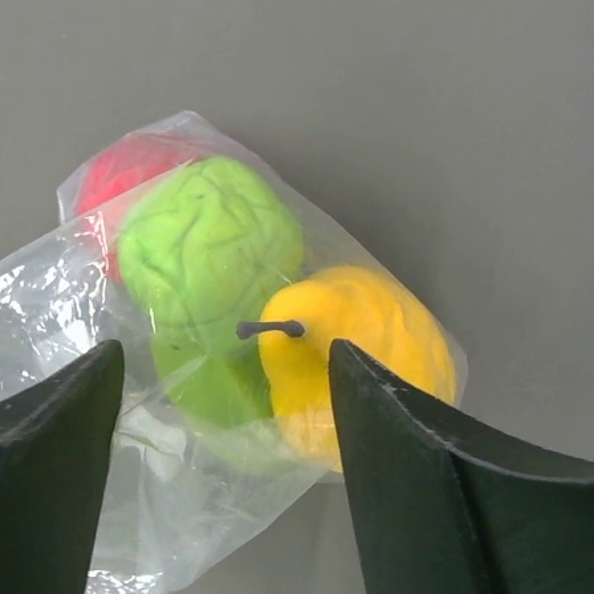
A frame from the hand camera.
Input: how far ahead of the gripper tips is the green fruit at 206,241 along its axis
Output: 4.3 cm.
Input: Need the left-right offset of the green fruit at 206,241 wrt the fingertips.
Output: 0.7 cm to the left.
